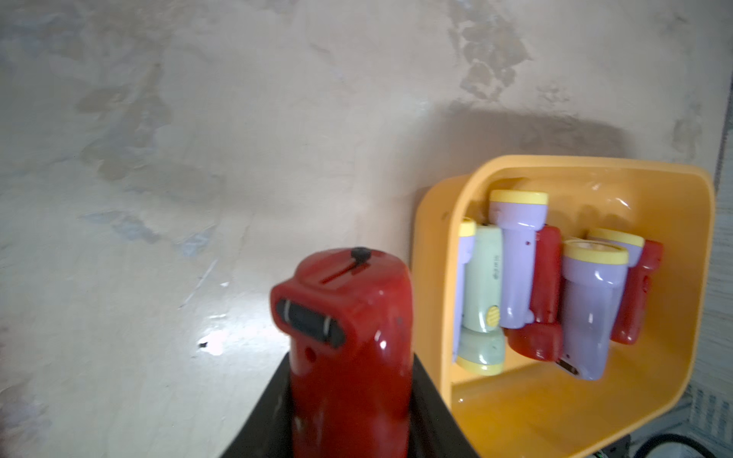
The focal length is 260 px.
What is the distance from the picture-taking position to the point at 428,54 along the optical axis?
225 millimetres

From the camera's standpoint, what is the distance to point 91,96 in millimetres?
155

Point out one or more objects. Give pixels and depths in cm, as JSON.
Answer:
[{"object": "red flashlight", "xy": [348, 317], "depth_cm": 5.5}, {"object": "yellow-orange storage box", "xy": [436, 277], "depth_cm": 18.0}]

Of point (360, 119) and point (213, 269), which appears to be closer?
point (213, 269)

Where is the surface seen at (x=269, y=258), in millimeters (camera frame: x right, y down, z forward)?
(-66, 25, 196)

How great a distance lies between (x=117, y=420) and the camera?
0.173m

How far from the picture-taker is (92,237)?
0.161 meters

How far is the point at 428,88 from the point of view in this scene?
0.228m

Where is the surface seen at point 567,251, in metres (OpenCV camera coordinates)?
(0.202, 0.026, 0.244)

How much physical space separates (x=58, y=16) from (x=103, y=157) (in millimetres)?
76

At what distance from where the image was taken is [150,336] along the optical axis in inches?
6.91

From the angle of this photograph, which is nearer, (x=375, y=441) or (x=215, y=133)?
(x=375, y=441)

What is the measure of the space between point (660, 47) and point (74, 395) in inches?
26.63

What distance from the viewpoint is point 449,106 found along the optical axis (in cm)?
23.6

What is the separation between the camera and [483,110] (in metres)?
0.249

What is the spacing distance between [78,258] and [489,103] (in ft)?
1.125

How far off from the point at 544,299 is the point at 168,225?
0.319m
